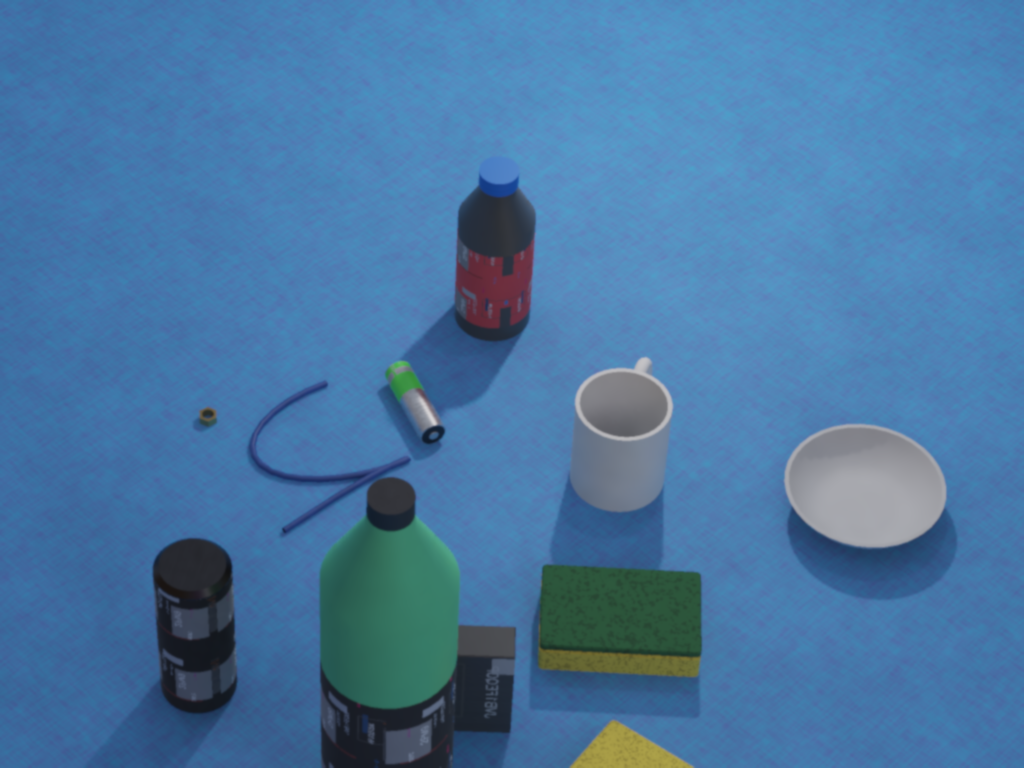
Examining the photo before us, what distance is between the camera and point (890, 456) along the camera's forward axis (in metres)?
2.319

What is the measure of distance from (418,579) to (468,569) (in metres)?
0.342

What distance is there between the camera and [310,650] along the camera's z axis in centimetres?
219.3

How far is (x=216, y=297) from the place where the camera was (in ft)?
7.945

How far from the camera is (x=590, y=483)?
2278 mm

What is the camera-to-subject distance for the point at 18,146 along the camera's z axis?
2.527 m

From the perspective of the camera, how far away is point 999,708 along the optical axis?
218.2 cm

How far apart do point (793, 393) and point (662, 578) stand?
237 millimetres

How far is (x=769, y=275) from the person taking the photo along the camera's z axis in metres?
2.462

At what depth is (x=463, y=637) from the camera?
6.881 ft

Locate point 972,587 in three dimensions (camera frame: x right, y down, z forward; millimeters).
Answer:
(333, 147, 2255)

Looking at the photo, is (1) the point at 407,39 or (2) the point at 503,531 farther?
(1) the point at 407,39

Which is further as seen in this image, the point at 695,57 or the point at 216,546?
the point at 695,57

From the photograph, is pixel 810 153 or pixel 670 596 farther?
pixel 810 153

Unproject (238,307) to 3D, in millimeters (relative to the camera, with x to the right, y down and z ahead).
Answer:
(-212, -59, 2415)

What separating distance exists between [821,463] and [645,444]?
15.4cm

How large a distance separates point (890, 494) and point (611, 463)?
217 millimetres
